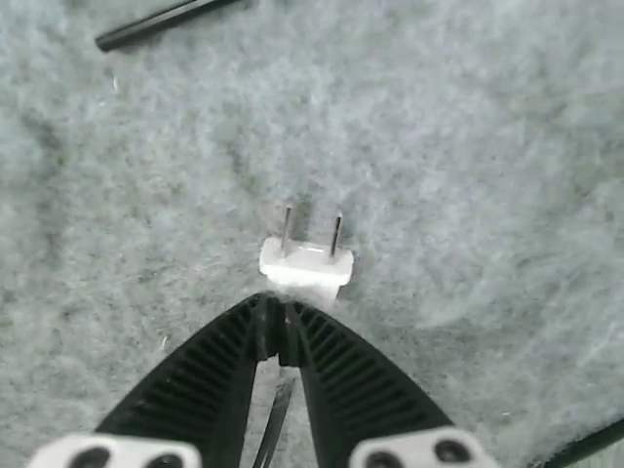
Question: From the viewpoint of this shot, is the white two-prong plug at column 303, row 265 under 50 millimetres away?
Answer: nope

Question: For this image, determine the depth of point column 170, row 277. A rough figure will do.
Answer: about 131 millimetres

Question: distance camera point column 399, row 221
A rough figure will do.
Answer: about 122 millimetres

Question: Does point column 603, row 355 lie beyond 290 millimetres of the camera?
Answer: nope

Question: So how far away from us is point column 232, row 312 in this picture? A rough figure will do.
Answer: about 112 millimetres

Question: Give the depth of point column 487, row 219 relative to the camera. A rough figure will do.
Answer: about 121 millimetres

